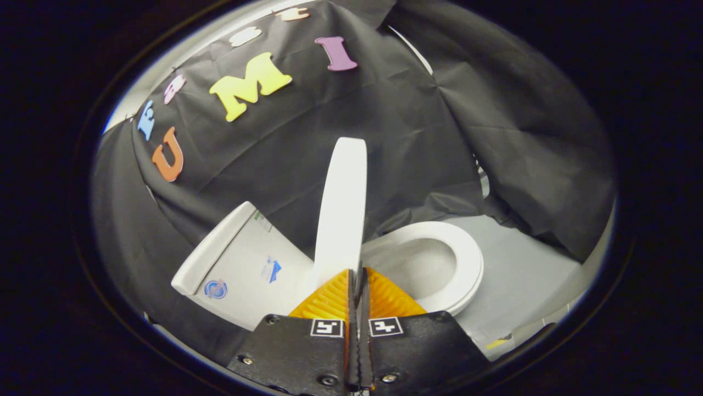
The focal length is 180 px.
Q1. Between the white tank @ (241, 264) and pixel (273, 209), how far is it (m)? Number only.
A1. 0.706

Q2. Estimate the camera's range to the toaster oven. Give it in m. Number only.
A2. can't see any toaster oven

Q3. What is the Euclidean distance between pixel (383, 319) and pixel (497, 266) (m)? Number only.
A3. 0.846

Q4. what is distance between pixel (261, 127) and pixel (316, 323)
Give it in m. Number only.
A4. 0.941

